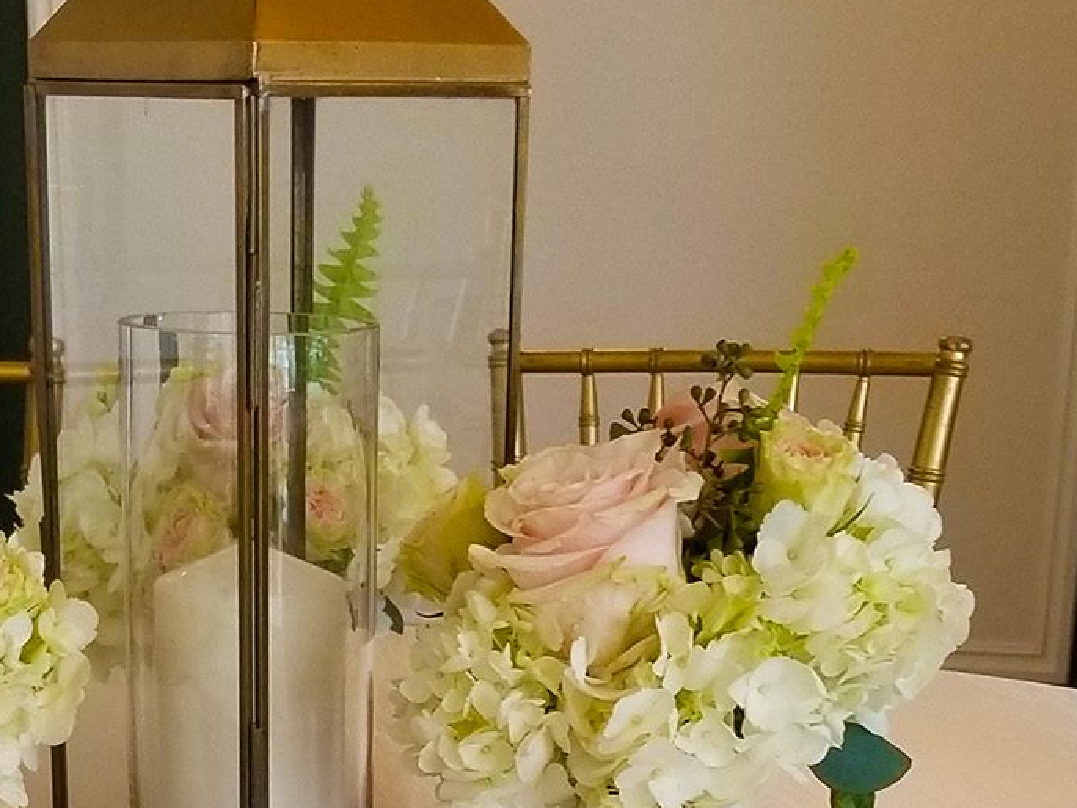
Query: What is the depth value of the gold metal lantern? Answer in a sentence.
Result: From where the picture was taken, the gold metal lantern is about 863mm away.
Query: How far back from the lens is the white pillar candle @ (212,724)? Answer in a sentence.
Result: From where the picture was taken, the white pillar candle @ (212,724) is about 900mm away.
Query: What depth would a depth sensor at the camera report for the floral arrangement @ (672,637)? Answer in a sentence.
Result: The distance from the camera to the floral arrangement @ (672,637) is 802mm.
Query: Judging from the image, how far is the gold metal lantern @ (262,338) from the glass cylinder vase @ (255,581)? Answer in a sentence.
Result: Going straight from the gold metal lantern @ (262,338) to the glass cylinder vase @ (255,581) covers 86mm.
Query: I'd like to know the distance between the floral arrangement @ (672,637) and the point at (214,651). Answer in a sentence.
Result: The distance from the floral arrangement @ (672,637) to the point at (214,651) is 177mm.
